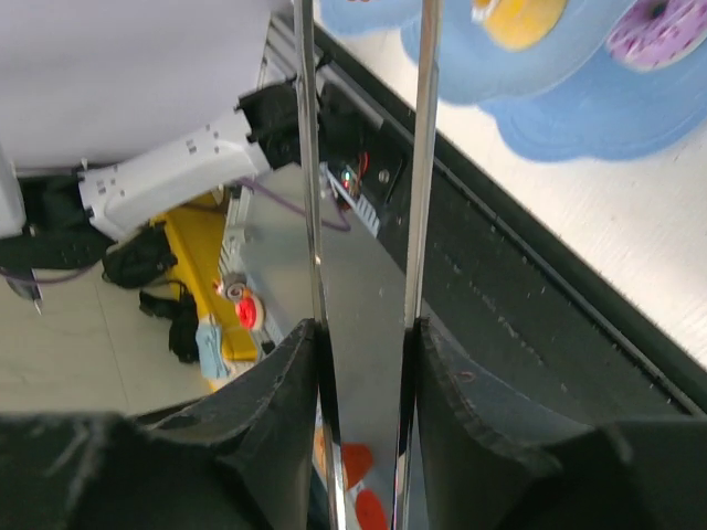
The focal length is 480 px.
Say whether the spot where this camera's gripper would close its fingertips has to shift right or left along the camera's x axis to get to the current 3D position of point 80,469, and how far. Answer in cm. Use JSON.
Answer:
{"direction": "left", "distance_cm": 2.4}

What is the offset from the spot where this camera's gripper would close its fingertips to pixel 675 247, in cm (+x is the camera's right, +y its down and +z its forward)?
(22.1, -3.1, 17.3)

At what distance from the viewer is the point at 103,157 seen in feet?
2.635

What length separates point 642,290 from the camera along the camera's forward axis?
34.4cm

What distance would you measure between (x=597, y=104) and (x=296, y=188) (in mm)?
501

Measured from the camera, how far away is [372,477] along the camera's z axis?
0.676 m

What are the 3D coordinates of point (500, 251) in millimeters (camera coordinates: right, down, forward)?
(141, -13, 451)

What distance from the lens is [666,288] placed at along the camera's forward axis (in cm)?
33.0

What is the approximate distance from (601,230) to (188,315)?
273.9 centimetres

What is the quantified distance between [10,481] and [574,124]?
401 millimetres

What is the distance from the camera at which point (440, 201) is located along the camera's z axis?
51.0 cm

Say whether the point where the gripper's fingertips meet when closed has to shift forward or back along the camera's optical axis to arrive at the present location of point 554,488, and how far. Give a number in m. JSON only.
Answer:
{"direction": "back", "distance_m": 0.101}

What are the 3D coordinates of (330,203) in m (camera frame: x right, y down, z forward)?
(-0.032, -0.088, 0.688)

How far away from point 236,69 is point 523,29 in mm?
642

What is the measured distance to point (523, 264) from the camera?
1.413 ft

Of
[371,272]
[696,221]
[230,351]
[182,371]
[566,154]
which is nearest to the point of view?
[696,221]

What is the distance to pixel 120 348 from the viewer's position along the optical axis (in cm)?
273.9

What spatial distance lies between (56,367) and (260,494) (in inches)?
115.93

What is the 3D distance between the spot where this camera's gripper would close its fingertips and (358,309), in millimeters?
514

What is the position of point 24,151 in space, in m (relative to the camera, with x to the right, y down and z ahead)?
(-0.494, -0.170, 0.733)

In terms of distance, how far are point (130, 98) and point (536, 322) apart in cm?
68.2

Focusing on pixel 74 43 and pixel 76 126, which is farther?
pixel 76 126

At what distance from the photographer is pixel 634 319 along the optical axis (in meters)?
0.352

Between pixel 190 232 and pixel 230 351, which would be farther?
pixel 190 232

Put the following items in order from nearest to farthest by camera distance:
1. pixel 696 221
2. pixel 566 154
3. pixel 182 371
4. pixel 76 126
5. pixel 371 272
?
pixel 696 221 → pixel 566 154 → pixel 371 272 → pixel 76 126 → pixel 182 371

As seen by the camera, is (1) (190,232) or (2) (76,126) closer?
(2) (76,126)

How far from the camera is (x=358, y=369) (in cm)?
67.8
